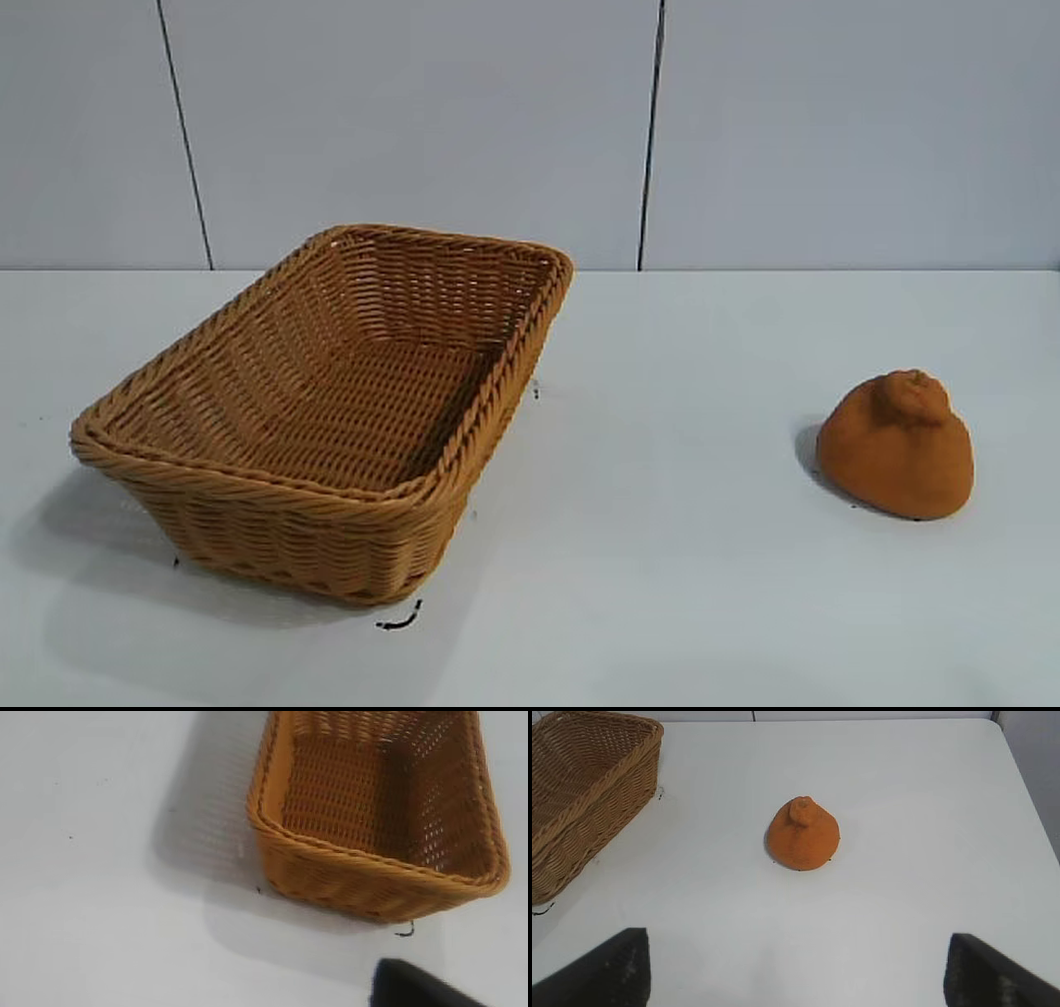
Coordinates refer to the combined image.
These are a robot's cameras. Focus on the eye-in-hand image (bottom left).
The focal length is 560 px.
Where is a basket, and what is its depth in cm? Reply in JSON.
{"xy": [373, 872], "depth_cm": 39.1}
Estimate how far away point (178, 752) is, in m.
0.580
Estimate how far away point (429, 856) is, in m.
0.487
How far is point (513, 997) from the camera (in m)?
0.444
